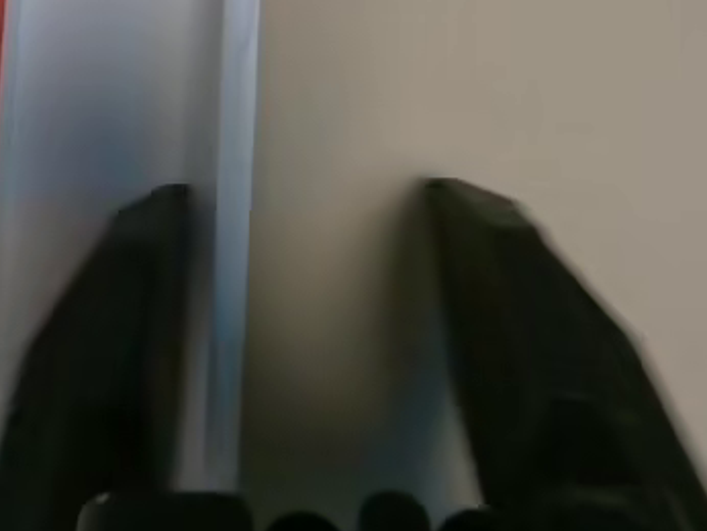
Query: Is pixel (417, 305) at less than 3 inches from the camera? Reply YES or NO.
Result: NO
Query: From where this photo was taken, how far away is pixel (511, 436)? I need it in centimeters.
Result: Pixel (511, 436) sits about 8.4 centimeters away.
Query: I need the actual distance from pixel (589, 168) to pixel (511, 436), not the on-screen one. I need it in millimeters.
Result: They're about 58 millimeters apart.
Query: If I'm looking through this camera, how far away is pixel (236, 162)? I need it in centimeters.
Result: Around 12.0 centimeters.
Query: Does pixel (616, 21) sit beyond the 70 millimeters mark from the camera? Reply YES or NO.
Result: YES
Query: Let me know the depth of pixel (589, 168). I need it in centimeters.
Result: It's 12.8 centimeters away.
